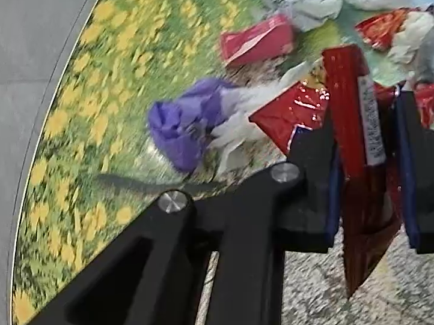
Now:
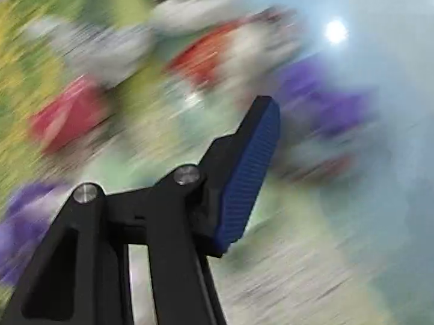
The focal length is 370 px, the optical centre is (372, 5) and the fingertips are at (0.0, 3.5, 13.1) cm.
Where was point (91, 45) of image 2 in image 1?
out of view
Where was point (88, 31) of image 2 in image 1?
out of view
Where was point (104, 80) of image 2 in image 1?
[297, 24]
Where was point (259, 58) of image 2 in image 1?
[426, 34]
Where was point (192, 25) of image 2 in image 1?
[374, 3]
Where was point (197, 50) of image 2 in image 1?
[376, 21]
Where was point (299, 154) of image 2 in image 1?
out of view
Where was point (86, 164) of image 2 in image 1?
[273, 80]
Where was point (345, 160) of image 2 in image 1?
out of view
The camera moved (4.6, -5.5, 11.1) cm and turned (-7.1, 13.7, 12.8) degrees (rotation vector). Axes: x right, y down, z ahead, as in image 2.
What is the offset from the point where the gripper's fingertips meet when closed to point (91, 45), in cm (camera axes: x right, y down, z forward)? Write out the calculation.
Match in image 1: out of view, so can't triangulate
Depth ≈ 22.0 cm
Right of the camera ≈ -21.3 cm
Down from the camera ≈ 3.1 cm
From the fingertips = (right, down, depth) − fingertips = (-21.3, 3.1, 22.0) − (0.0, 3.5, 13.1) = (-21.3, -0.4, 8.9) cm
If I closed now, would that point be between the fingertips? no
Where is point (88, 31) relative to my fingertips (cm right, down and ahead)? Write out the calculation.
Match in image 1: out of view, so can't triangulate
Depth ≈ 24.3 cm
Right of the camera ≈ -24.0 cm
Down from the camera ≈ 2.2 cm
From the fingertips = (right, down, depth) − fingertips = (-24.0, 2.2, 24.3) − (0.0, 3.5, 13.1) = (-24.0, -1.3, 11.2) cm
If I closed now, would that point be between the fingertips? no
